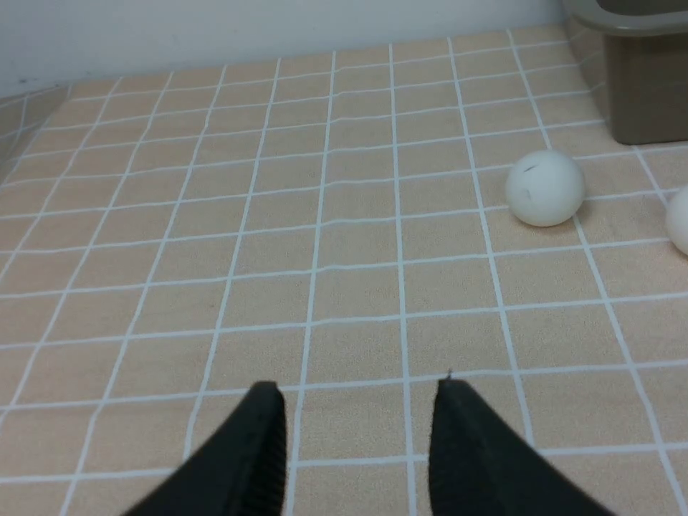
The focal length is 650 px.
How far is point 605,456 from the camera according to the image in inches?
9.69

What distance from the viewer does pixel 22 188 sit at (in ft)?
1.491

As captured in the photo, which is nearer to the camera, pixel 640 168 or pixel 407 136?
pixel 640 168

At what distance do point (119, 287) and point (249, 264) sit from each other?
7.3 cm

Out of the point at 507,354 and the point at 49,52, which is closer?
the point at 507,354

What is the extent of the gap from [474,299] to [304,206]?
0.422ft

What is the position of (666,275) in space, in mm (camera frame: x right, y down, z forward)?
(154, 8, 310)

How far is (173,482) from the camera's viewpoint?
82 mm

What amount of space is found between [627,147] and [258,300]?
0.782 ft

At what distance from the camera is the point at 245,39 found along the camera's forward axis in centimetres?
56.2

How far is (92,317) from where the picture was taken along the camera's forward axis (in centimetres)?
34.5

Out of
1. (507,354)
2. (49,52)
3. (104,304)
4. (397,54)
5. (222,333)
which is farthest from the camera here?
(49,52)

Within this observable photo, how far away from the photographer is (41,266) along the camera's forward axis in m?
0.384

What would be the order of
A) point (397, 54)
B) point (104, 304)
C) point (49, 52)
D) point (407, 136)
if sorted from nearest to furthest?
point (104, 304) < point (407, 136) < point (397, 54) < point (49, 52)

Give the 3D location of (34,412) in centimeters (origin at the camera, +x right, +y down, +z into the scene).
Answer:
(-14.4, 7.2, 30.2)

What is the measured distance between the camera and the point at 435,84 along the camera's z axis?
1.592 feet

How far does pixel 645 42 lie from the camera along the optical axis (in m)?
0.329

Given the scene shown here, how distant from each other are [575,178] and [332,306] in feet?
0.452

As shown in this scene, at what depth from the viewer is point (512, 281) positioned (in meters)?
0.323

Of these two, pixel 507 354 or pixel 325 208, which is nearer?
pixel 507 354

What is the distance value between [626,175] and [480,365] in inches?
6.38

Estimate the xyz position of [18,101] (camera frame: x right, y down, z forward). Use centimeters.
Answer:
(-28.8, -13.9, 57.9)

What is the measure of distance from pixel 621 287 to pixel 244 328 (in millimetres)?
184
